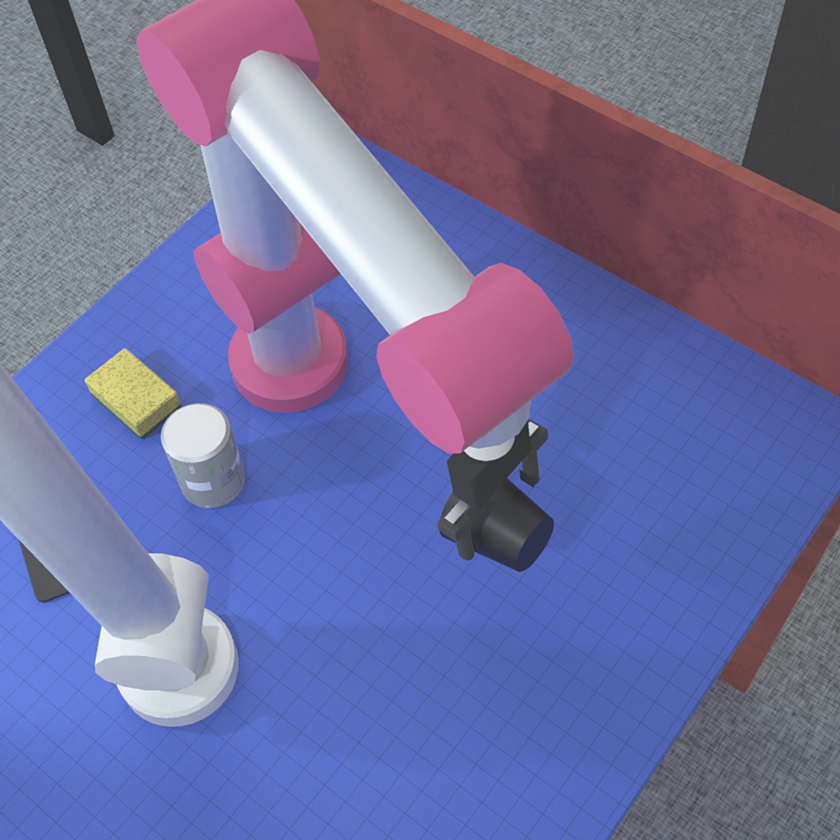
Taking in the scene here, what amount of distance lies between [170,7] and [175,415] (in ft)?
7.243

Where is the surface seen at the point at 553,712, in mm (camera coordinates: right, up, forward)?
(134, -296, 1222)

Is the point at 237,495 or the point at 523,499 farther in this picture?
the point at 237,495

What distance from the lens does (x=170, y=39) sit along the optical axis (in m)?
0.985

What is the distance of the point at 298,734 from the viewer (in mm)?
1219

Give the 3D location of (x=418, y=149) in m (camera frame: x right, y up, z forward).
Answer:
(-0.002, 0.356, 1.594)

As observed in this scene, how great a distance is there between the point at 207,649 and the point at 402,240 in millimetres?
507

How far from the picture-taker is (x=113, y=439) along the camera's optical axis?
141.4 cm

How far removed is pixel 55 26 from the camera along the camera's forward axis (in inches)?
103.38

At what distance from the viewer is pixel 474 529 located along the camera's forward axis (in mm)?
1163

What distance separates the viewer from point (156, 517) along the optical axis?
1.357m

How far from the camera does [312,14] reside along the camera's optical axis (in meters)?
1.531

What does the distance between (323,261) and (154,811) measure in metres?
0.580

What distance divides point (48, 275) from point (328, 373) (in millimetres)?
1517

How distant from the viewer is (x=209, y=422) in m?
1.290

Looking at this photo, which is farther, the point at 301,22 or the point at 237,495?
the point at 237,495

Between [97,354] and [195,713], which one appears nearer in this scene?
[195,713]
